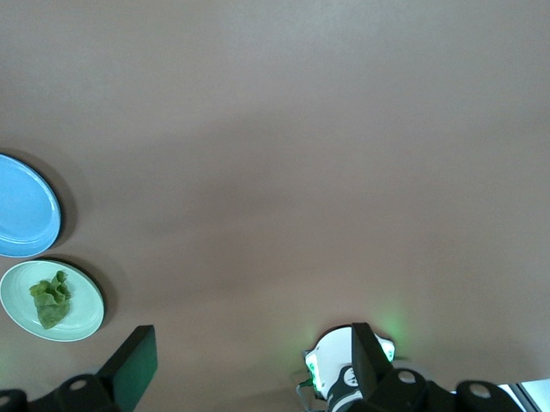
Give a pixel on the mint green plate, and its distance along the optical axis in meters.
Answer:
(82, 317), 0.676 meters

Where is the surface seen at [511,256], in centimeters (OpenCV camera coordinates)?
(43.8, 9.1, 61.5)

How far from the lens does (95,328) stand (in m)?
0.663

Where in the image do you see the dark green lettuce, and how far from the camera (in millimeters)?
(51,300), 629 millimeters

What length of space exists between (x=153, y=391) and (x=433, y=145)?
797 mm

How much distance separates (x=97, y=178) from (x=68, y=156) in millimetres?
57

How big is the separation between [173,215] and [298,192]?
0.226m

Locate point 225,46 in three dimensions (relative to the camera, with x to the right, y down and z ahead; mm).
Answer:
(-75, -235, 482)

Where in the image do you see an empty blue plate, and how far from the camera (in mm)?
(26, 217), 593 mm

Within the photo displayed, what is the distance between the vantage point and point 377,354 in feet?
0.392

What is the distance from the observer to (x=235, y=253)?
620 mm

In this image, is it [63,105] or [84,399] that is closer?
[84,399]

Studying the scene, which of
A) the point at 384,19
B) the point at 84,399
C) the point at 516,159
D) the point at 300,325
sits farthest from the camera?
the point at 300,325

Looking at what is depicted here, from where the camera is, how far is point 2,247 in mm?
604

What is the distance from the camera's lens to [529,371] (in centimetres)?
73.2

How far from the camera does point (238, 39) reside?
0.479 meters

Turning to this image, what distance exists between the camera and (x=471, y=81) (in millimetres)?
496

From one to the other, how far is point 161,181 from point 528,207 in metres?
0.638

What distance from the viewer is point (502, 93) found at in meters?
0.502
